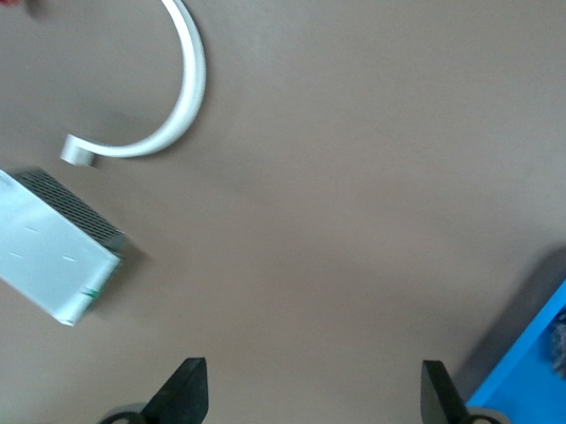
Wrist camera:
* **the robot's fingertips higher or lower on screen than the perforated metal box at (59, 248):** Lower.
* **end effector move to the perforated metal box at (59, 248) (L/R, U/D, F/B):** 25.0 cm to the left, 2.7 cm up, 21.6 cm forward.
